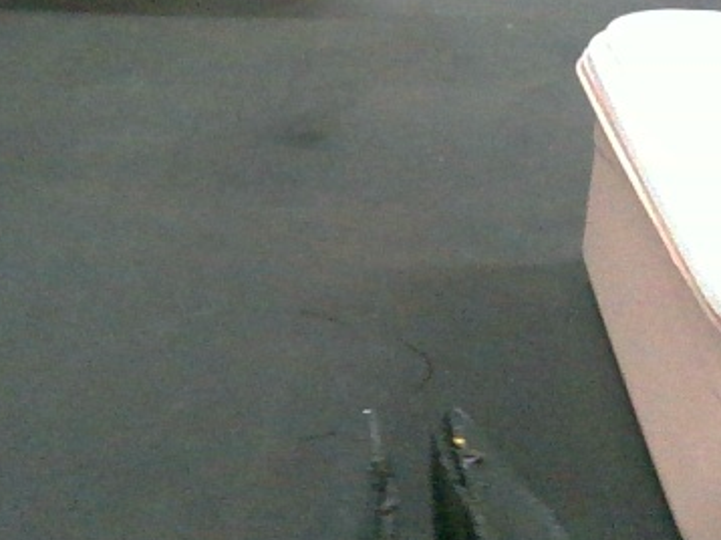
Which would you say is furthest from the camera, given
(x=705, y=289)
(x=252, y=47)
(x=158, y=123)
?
(x=252, y=47)

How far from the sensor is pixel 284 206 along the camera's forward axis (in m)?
0.619

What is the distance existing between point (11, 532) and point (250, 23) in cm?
80.1

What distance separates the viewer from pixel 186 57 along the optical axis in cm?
91.6

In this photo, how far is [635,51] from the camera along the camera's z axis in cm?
41.6

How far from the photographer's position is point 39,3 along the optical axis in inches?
43.03

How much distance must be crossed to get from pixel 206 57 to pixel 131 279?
462 mm

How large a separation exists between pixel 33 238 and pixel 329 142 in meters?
0.272

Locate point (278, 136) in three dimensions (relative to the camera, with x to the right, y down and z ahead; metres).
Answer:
(-0.073, -0.121, 0.731)

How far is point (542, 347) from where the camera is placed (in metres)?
0.475

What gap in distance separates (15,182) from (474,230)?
367mm

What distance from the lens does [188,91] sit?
82.3 centimetres

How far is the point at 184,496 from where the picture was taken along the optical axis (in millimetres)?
377

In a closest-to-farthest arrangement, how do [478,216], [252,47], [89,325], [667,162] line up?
1. [667,162]
2. [89,325]
3. [478,216]
4. [252,47]

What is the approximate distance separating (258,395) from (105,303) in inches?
5.28

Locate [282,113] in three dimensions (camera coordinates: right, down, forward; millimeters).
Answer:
(-74, -150, 779)

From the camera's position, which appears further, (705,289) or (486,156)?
(486,156)

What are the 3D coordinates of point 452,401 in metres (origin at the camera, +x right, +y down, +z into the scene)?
(0.048, 0.070, 0.434)

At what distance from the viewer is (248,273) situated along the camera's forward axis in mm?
538

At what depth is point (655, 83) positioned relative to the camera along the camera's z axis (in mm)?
382

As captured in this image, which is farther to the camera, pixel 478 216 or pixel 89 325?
pixel 478 216

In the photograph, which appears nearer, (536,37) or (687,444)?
(687,444)

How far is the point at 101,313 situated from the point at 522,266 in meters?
0.274
